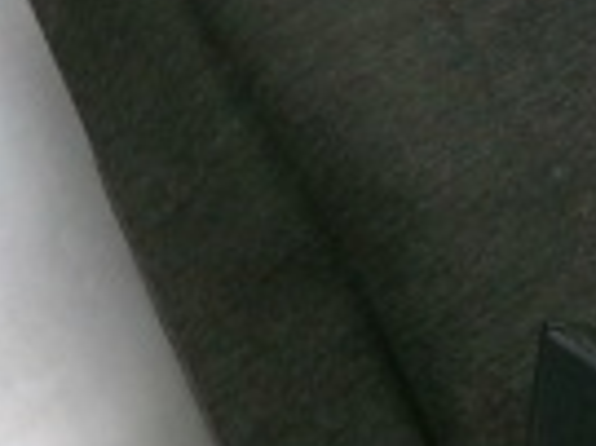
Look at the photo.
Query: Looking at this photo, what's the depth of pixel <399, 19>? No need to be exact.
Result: 18 centimetres
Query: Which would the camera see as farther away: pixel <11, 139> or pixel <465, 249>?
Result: pixel <11, 139>
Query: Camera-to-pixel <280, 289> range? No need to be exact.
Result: 17 centimetres
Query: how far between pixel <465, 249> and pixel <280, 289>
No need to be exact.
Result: 3 centimetres
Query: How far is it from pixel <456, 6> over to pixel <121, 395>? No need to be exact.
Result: 10 centimetres
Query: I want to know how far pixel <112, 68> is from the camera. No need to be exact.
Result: 18 centimetres
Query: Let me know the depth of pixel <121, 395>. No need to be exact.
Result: 18 centimetres
